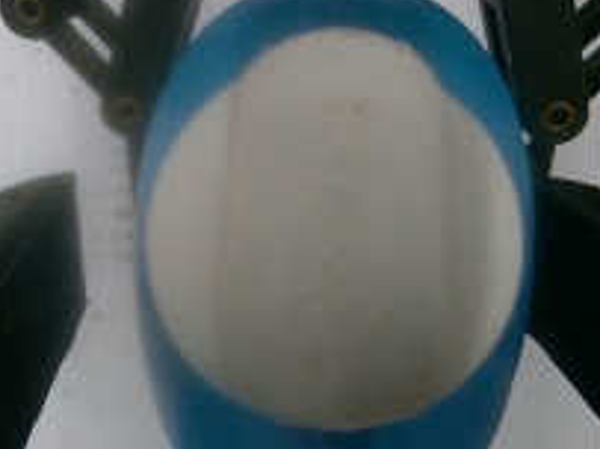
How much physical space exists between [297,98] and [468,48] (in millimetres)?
27

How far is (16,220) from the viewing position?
0.09m

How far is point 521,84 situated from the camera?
104mm

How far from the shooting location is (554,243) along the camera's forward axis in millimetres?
93

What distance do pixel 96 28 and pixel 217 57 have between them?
3.8cm

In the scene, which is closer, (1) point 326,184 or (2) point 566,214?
(1) point 326,184

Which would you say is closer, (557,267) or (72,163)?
(557,267)

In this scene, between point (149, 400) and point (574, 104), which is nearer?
point (574, 104)

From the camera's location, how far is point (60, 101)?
33.4 centimetres

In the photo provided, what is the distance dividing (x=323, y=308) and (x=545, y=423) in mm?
305

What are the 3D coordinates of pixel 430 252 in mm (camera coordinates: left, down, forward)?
(-13, 3, 69)

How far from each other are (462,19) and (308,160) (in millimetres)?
293

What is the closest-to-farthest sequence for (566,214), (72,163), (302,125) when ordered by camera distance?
1. (302,125)
2. (566,214)
3. (72,163)

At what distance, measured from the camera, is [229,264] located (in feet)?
0.23

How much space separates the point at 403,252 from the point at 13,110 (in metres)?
0.32

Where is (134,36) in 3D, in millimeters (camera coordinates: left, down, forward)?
(27, -31, 101)

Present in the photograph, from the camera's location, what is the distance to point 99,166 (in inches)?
13.15

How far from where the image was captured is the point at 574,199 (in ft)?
0.30

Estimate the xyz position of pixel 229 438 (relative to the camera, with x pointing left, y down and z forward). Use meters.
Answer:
(0.010, 0.029, 0.087)

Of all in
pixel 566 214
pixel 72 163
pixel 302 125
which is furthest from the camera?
pixel 72 163

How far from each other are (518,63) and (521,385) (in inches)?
10.53

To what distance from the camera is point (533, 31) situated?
10.0cm

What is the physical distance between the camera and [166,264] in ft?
0.23
